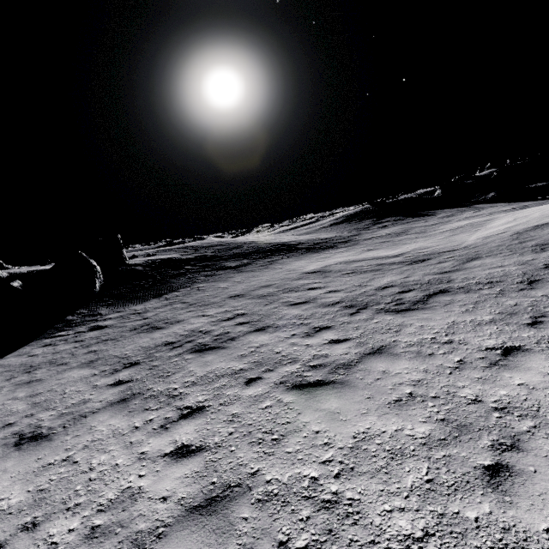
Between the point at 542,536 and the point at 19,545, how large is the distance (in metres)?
5.39

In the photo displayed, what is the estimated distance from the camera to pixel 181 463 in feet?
13.0

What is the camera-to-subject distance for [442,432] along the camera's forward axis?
3469 mm

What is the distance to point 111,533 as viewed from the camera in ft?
10.2

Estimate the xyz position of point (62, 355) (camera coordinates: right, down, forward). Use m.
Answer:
(-8.18, 3.12, 10.58)

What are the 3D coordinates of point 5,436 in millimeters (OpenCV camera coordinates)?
(-5756, 3461, 5875)

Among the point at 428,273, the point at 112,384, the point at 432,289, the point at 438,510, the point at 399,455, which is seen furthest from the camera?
the point at 428,273

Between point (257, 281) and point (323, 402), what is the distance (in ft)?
38.8

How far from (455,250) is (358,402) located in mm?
12514

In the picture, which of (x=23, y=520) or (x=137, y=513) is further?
(x=23, y=520)

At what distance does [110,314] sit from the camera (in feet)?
51.2

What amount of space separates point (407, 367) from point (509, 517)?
106 inches

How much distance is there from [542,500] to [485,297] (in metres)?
6.05

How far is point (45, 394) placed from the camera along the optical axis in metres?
7.53

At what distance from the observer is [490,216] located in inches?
860

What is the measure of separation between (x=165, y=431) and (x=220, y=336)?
4364 millimetres

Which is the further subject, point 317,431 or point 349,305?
point 349,305

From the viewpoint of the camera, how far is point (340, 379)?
5.17 meters

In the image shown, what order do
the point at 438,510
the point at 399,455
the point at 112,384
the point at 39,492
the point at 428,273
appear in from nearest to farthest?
the point at 438,510
the point at 399,455
the point at 39,492
the point at 112,384
the point at 428,273

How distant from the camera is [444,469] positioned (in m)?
2.99

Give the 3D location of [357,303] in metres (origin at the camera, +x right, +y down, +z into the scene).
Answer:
(2.86, 0.99, 9.48)

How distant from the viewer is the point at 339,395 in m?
4.71

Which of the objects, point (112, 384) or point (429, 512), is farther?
point (112, 384)
